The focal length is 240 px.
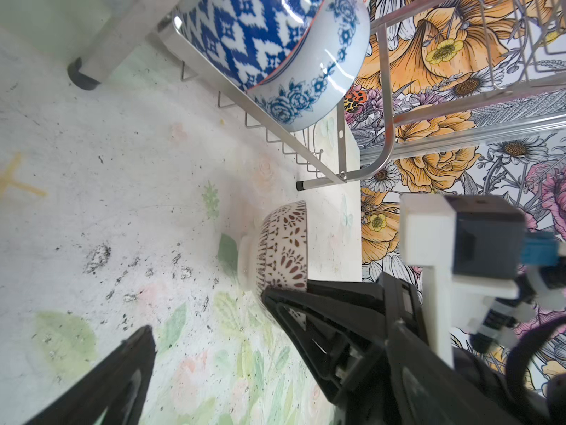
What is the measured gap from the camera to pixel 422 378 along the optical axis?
0.080 m

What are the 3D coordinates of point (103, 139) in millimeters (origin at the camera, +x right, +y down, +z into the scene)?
(-122, -46, 155)

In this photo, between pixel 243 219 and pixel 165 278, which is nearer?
pixel 165 278

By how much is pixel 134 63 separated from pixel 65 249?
0.443 feet

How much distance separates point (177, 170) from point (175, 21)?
114 millimetres

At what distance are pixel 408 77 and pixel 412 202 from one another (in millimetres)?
609

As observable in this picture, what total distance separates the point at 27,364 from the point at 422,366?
0.184m

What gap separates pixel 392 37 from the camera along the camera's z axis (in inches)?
19.83

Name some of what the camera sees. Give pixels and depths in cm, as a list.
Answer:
- navy zigzag bowl [247,36]: 12.5 cm
- blue floral bowl [309,85]: 17.3 cm

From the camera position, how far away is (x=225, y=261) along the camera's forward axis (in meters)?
0.248

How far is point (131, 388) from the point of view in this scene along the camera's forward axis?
0.264 feet

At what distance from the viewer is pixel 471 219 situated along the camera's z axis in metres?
0.112

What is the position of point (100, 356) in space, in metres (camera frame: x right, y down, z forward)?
(-0.116, 0.085, 0.148)

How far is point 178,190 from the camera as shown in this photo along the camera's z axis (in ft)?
0.670

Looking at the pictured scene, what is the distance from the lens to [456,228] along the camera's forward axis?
0.114 meters

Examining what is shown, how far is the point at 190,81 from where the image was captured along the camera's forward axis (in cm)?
22.1

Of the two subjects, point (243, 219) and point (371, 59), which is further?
point (371, 59)

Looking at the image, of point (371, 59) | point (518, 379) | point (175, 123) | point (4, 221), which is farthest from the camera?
point (371, 59)
